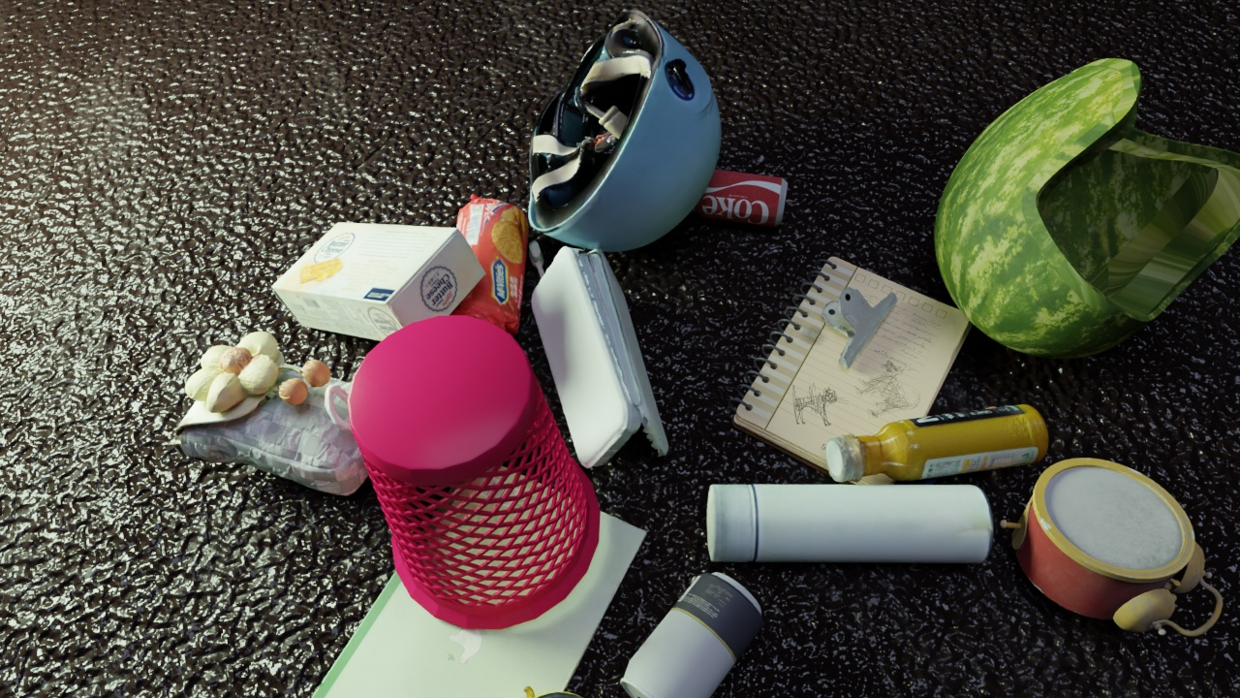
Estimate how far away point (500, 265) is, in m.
0.868
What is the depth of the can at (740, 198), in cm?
96.6
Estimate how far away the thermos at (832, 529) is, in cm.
75.3
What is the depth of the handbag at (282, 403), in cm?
79.7
